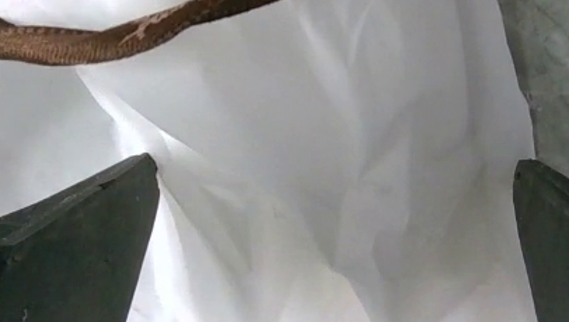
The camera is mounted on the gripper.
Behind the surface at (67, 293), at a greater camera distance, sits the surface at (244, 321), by 4.6 cm.
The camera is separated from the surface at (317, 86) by 11.9 cm.
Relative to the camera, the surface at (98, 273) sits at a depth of 12.4 cm.
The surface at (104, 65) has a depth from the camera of 13.7 cm.
